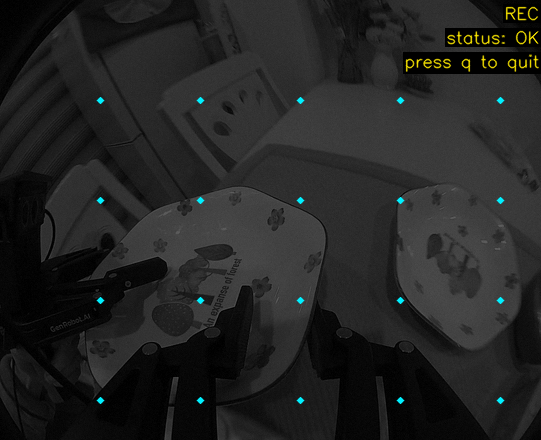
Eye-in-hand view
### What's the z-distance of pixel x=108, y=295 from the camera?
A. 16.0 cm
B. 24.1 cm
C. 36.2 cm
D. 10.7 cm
D

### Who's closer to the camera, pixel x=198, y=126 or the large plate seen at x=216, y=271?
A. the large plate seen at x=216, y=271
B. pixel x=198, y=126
A

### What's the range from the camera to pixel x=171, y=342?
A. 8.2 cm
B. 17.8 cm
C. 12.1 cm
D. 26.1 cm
C

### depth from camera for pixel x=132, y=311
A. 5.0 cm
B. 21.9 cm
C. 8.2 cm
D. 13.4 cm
D

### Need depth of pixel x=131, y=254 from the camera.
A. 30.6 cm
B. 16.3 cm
B

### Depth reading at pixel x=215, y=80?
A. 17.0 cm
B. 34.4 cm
B

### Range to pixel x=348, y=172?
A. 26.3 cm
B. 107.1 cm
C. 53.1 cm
A

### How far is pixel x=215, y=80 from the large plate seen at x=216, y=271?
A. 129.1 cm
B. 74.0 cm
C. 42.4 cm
C

